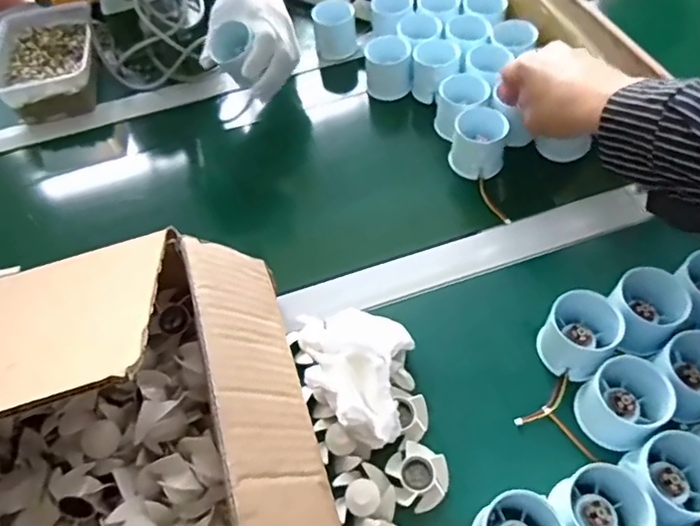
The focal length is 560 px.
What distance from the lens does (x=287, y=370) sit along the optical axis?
0.406m

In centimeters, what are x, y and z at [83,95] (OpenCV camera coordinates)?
(-32.3, -20.3, 66.4)

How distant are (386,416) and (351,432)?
0.046 meters

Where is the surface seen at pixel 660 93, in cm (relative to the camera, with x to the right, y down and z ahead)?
(21.5, -11.7, 38.6)

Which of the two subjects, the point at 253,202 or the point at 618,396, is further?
the point at 253,202

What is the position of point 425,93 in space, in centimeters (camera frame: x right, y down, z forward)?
(8.8, -19.7, 64.2)

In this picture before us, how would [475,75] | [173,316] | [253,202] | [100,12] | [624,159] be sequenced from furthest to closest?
[253,202] > [100,12] > [475,75] > [173,316] > [624,159]

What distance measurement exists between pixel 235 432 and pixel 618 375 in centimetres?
29.4

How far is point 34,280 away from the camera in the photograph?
400 millimetres

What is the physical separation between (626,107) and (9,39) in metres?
0.729

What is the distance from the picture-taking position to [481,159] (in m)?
0.570

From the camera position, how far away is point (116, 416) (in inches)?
15.61

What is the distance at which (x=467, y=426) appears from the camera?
0.449 metres

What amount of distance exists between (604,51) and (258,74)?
354mm

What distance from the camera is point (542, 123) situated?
48.8 centimetres

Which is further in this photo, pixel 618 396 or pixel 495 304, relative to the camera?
pixel 495 304

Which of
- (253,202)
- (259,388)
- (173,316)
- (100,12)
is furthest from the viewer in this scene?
(253,202)

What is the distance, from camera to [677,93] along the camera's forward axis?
0.375 meters

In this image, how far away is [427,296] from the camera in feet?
1.770

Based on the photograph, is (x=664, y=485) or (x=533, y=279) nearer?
(x=664, y=485)

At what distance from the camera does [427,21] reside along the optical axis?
2.156ft

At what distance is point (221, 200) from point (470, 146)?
466 mm

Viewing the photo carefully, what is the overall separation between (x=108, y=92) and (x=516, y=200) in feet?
1.801
